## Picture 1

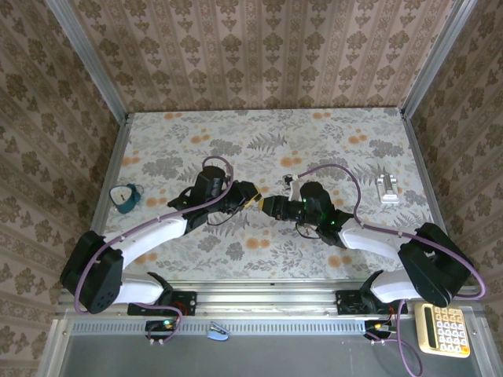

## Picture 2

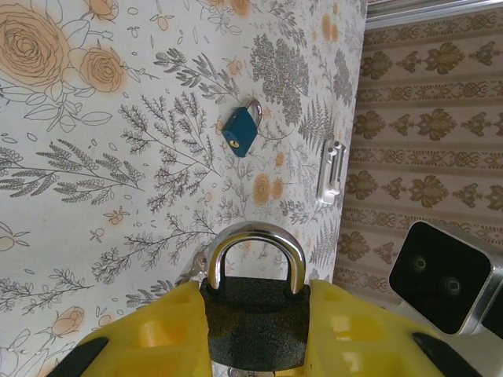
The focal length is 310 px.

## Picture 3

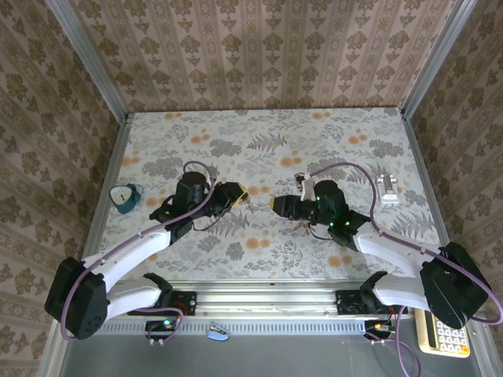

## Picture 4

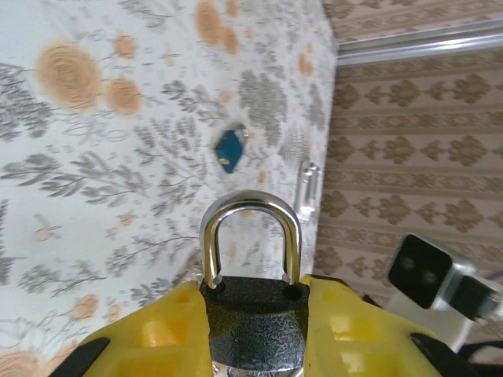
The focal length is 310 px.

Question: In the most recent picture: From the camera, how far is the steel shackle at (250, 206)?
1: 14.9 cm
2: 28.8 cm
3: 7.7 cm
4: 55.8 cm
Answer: 3

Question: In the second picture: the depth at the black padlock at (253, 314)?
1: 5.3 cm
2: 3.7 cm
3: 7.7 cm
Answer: 3

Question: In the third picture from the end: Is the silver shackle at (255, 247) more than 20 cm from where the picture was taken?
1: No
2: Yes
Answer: 2

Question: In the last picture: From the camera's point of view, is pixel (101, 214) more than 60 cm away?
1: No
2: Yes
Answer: 1

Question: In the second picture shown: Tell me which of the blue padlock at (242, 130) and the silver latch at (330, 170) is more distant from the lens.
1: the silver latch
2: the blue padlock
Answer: 1

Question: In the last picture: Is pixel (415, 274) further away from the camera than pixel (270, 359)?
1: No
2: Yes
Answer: 2

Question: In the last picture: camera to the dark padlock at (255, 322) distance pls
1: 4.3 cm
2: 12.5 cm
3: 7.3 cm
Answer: 3

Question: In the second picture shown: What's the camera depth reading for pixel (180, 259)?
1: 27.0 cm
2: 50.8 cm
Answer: 1

